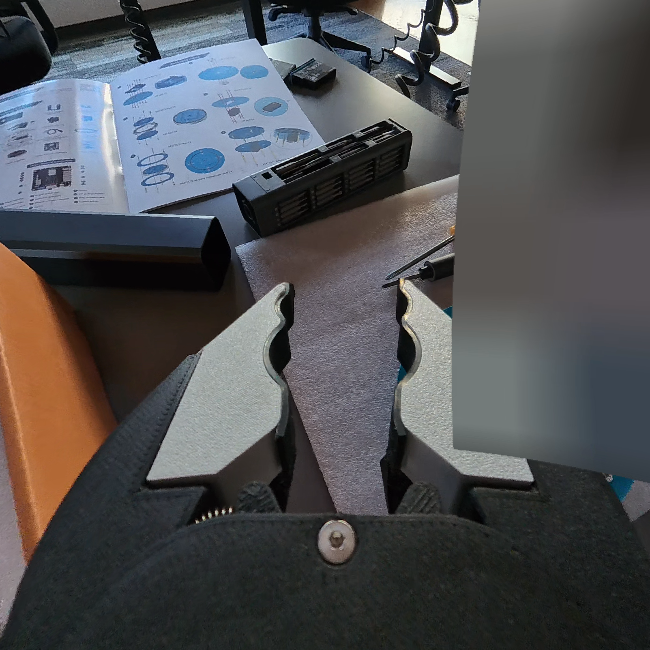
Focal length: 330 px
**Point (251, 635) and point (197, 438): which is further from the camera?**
point (197, 438)

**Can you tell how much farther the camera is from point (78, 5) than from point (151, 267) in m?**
1.941

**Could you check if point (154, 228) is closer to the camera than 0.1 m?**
No

